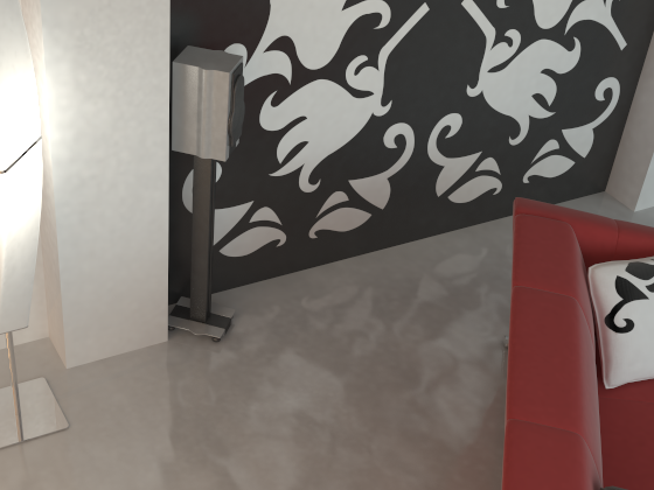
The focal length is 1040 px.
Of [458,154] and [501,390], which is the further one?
[458,154]

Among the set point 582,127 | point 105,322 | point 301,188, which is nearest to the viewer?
point 105,322

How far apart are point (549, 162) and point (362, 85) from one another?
123cm

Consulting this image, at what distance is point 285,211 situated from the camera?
4.14 metres

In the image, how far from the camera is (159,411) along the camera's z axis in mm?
3584

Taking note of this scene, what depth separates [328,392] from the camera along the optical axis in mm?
3753

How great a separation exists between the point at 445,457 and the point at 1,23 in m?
2.00

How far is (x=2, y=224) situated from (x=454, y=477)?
169 centimetres

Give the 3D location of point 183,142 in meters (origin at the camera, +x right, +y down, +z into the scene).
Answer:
(-0.48, -0.34, 3.49)

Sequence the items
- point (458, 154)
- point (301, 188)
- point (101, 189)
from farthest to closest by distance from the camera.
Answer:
1. point (458, 154)
2. point (301, 188)
3. point (101, 189)

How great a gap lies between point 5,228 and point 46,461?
2.85 ft

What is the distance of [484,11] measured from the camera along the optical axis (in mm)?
4108

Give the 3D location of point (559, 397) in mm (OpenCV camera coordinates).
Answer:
(612, 402, 2750)

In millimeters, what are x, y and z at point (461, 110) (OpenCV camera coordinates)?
(553, -554, 4336)

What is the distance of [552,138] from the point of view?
4.73 meters

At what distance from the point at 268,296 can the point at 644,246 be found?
1.48 meters

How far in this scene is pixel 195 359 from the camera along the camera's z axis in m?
3.83

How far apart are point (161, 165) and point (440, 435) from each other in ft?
4.42

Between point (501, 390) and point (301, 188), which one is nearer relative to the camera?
point (501, 390)

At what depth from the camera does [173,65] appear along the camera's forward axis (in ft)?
11.0

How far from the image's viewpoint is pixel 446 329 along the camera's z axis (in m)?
4.13

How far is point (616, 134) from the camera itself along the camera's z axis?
4.95m

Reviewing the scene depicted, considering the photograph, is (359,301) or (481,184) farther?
(481,184)
